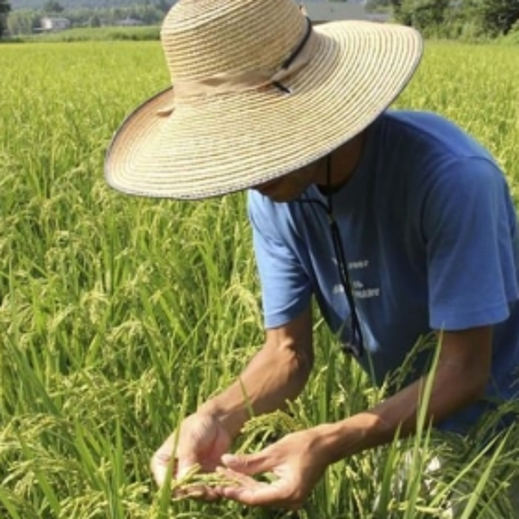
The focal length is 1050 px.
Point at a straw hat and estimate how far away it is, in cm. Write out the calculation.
Location: (255, 92)
Endpoints: (106, 159), (408, 28)
Span in the image = √((408 - 106)² + (159 - 28)²) = 329 px
Real span ≈ 42.0 cm
Distance from the camera = focal length × real span / span in the image = 1050 × 42.0 / 329 = 134.0 cm
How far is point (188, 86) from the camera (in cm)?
135.5
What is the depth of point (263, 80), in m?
1.348
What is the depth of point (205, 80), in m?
1.340
